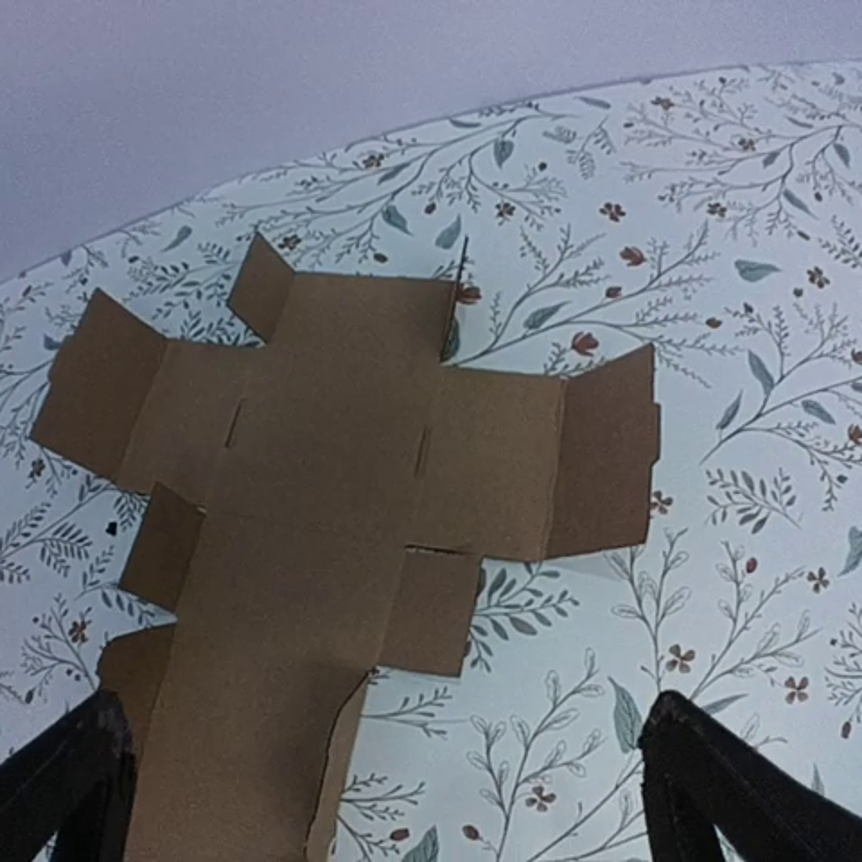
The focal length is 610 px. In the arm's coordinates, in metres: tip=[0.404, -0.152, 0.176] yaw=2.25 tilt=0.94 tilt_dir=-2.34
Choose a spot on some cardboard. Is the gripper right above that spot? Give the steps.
Cardboard: at (336, 476)
Spot straight below the gripper: (451, 729)
Offset right in the image ≈ -0.054 m
Offset up in the image ≈ 0.123 m
Image right, in the arm's axes = (cos(yaw), sin(yaw)) = (cos(2.25), sin(2.25)) = (-0.628, 0.778)
Image up, in the arm's axes = (-sin(yaw), cos(yaw)) = (-0.778, -0.628)
Move = offset right × image right + offset up × image up = -0.054 × (-0.628, 0.778) + 0.123 × (-0.778, -0.628) = (-0.062, -0.119) m
New position = tip + move = (0.404, -0.152) + (-0.062, -0.119) = (0.342, -0.271) m
Distance to move = √((-0.062)² + (-0.119)²) = 0.134 m
Lined up (within 0.02 m)? 0.134 ≥ 0.02, so no
